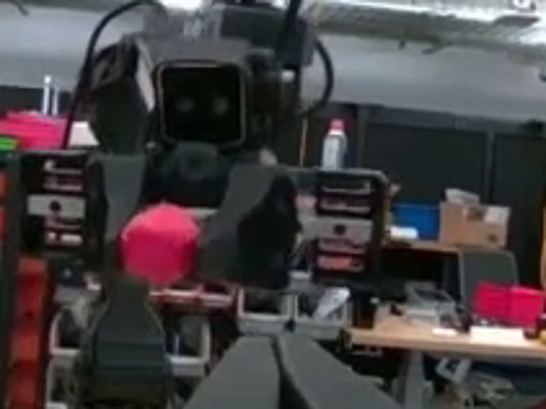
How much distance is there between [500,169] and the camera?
3.952 m

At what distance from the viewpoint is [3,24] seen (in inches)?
189.49

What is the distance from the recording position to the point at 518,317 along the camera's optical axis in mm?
2717

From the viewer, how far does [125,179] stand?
385 millimetres

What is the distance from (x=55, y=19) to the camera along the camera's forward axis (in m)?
4.853

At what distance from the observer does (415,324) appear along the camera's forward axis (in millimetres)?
2543

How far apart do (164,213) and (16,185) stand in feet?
0.386

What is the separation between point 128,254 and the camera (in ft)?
1.080

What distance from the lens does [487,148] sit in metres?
3.961

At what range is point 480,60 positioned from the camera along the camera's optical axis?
475.9 centimetres

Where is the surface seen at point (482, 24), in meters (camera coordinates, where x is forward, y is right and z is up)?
(4.693, 1.122, 0.974)

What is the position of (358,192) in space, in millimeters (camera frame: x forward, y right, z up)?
(409, 40, 5)

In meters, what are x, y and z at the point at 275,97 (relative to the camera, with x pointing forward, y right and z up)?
(0.421, 0.000, 0.053)
